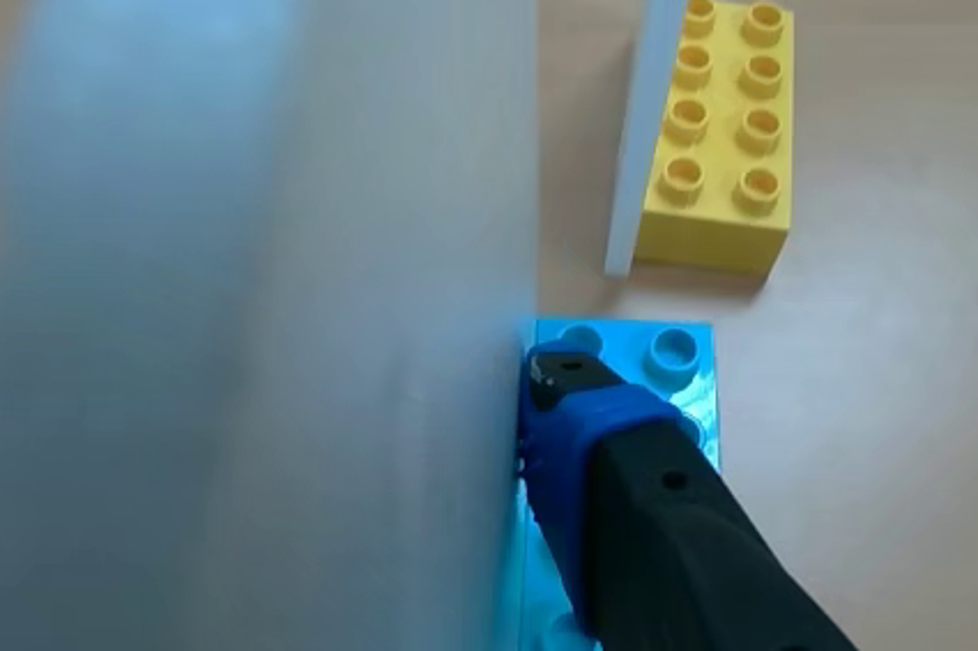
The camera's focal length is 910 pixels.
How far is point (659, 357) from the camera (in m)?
0.159
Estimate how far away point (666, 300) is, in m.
0.211
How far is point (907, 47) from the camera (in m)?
0.251
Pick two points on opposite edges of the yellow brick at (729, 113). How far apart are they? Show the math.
True span: about 6.4 cm
Edges: (708, 266), (745, 6)
Apparent span = sqrt((745 - 708)^2 + (266 - 6)^2) = 263 px
